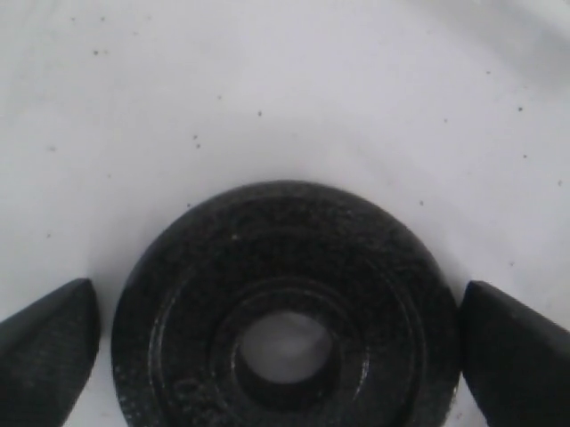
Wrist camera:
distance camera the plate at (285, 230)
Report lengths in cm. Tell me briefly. The distance from the camera to the plate at (285, 230) is 10.4 cm.
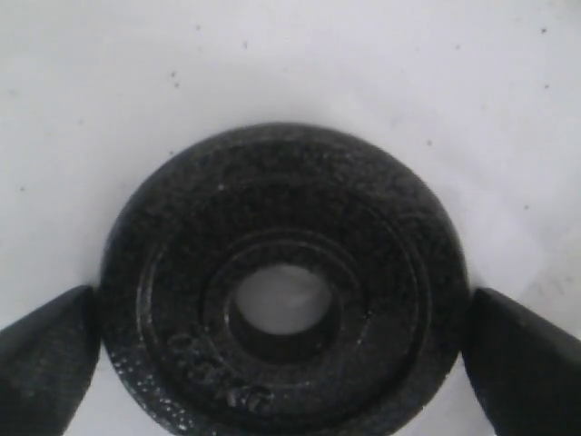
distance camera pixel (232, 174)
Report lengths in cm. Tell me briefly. The distance from the camera to pixel (232, 174) is 10.0 cm.
